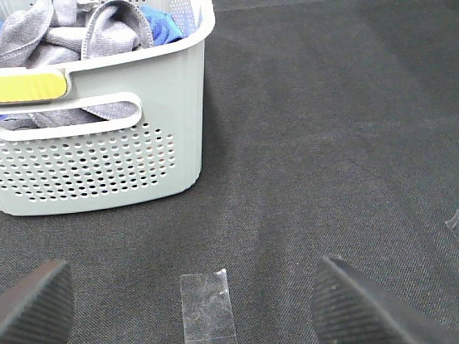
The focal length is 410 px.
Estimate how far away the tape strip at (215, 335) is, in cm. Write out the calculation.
Real span ≈ 4.3 cm
Edges: (185, 340), (235, 333)
Apparent span = √((235 − 185)² + (340 − 333)²) = 50 px
Depth = focal length × real span ÷ apparent span = 410 × 4.3 ÷ 50 = 35.3 cm
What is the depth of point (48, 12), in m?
0.454
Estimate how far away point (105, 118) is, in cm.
35.3
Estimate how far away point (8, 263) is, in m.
0.404
